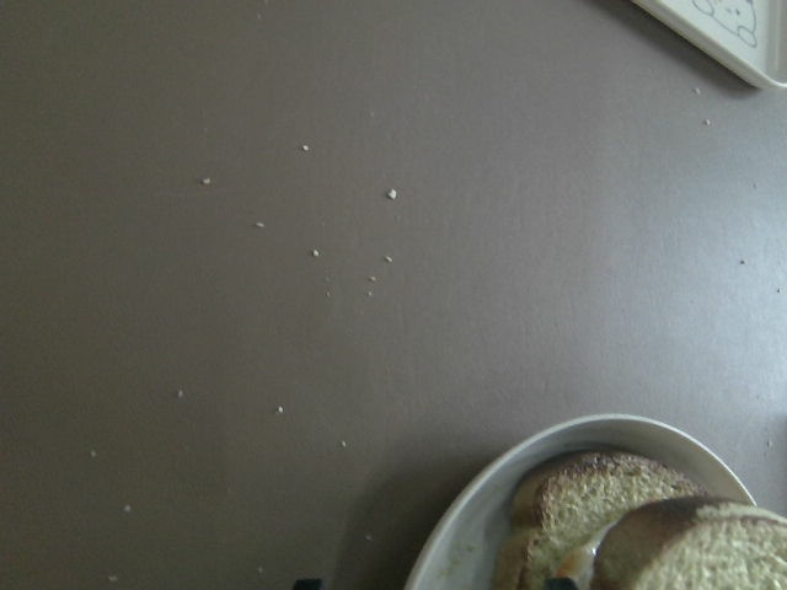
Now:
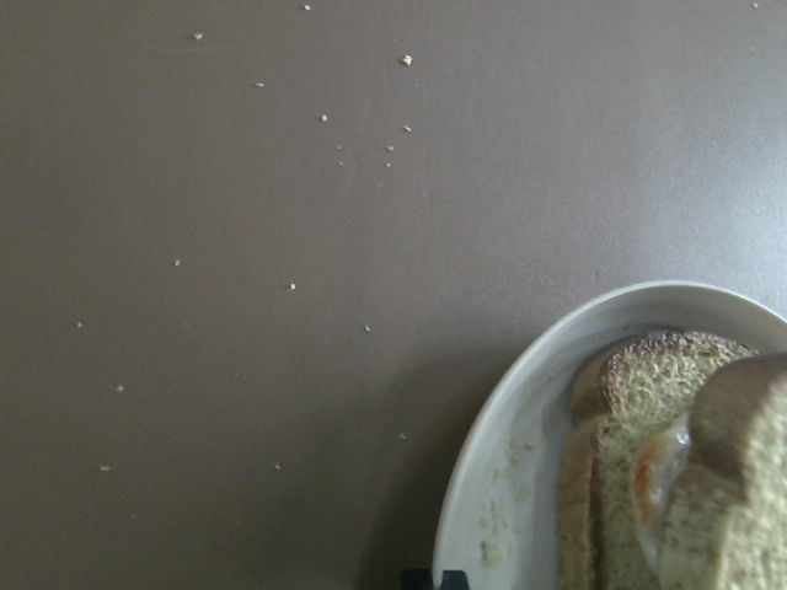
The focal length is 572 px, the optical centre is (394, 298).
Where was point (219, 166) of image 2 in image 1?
[223, 302]
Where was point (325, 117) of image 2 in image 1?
[316, 251]
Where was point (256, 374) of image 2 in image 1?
[249, 488]
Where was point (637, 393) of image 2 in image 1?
[566, 510]
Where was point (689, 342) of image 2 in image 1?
[616, 464]
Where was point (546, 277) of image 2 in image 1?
[501, 389]
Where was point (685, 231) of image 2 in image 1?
[626, 341]
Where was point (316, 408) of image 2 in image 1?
[299, 516]
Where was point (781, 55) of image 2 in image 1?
[728, 168]
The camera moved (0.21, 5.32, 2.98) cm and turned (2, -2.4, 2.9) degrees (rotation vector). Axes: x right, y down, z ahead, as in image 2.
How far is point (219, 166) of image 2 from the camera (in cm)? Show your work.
Match in image 1: (223, 302)
Lens distortion: small
Corrected for the turn = (223, 302) rotated by (-2, 2.4, -2.9) degrees = (250, 330)
Parallax in y = 330 - 166 = 164 px
Pixels from centre = 330 - 298 = 32 px
Depth = (focal length × move down - pixels from centre × move ahead) / parallax = (572 × 5.32 - 32 × 2.98) / 164 = (3043.04 - 95.36) / 164 = 2947.68 / 164 = 18.0 cm
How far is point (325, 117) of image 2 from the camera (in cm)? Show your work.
Match in image 1: (316, 251)
Lens distortion: small
Corrected for the turn = (316, 251) rotated by (-2, 2.4, -2.9) degrees = (339, 275)
Parallax in y = 275 - 117 = 158 px
Pixels from centre = 275 - 298 = -23 px
Depth = (focal length × move down - pixels from centre × move ahead) / parallax = (572 × 5.32 - (-23) × 2.98) / 158 = (3043.04 - (-68.54)) / 158 = 3111.58 / 158 = 19.7 cm
